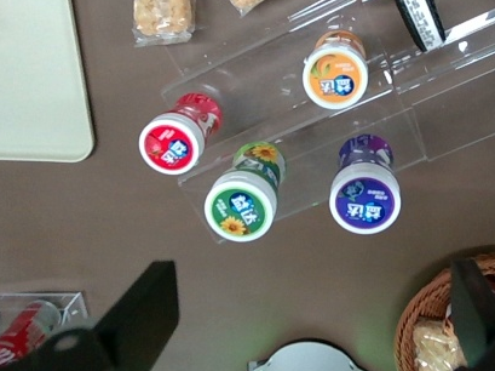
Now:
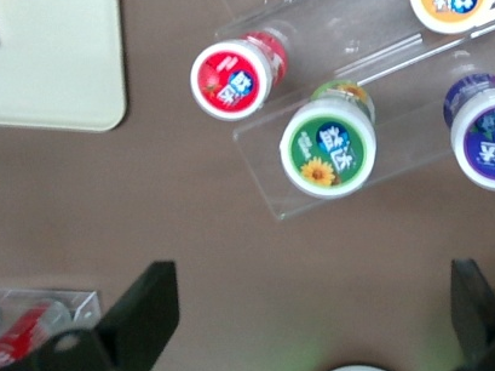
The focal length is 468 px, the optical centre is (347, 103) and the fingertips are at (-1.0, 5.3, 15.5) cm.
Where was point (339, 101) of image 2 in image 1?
[246, 174]
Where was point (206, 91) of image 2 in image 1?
[152, 155]
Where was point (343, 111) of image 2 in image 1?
[248, 184]
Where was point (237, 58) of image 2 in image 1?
[174, 131]
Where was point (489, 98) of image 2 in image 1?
[352, 173]
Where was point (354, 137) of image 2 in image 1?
[256, 202]
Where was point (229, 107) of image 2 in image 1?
[171, 166]
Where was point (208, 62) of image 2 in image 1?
[151, 134]
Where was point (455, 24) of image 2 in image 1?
[338, 103]
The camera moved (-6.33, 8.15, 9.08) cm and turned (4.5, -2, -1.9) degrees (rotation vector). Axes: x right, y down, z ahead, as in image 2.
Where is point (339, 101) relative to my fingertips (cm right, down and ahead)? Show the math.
Match in image 1: (246, 174)
Lens distortion: small
With the camera's turn undone = (246, 174) rotated by (-4.5, 2, 1.9) degrees = (259, 208)
Shift in y = 208 - 101 = 107 px
Pixels from centre = 208 - 103 = 105 px
Depth = (focal length * move down - pixels from centre * move ahead) / shift = (468 * 8.15 - 105 * 9.08) / 107 = (3814.2 - 953.4) / 107 = 2860.8 / 107 = 26.7 cm
Right of the camera = (x - centre x) * depth / focal length = (339 - 347) * 26.7 / 468 = -0.5 cm
Down from the camera = (y - centre y) * depth / focal length = (101 - 103) * 26.7 / 468 = -0.1 cm
From the fingertips = (right, down, depth) - fingertips = (-0.5, -0.1, 26.7) - (-1.0, 5.3, 15.5) = (0.5, -5.4, 11.2) cm
Between the fingers? no
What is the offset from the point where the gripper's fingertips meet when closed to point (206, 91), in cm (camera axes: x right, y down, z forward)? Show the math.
Match in image 1: (152, 155)
Lens distortion: small
With the camera's turn undone = (152, 155) rotated by (-4.5, 2, 1.9) degrees = (167, 185)
Shift in y = 185 - 91 = 94 px
Pixels from centre = 185 - 103 = 82 px
Depth = (focal length * move down - pixels from centre * move ahead) / shift = (468 * 8.15 - 82 * 9.08) / 94 = (3814.2 - 744.56) / 94 = 3069.64 / 94 = 32.7 cm
Right of the camera = (x - centre x) * depth / focal length = (206 - 347) * 32.7 / 468 = -9.9 cm
Down from the camera = (y - centre y) * depth / focal length = (91 - 103) * 32.7 / 468 = -0.8 cm
From the fingertips = (right, down, depth) - fingertips = (-9.9, -0.8, 32.7) - (-1.0, 5.3, 15.5) = (-8.9, -6.1, 17.2) cm
Between the fingers? no
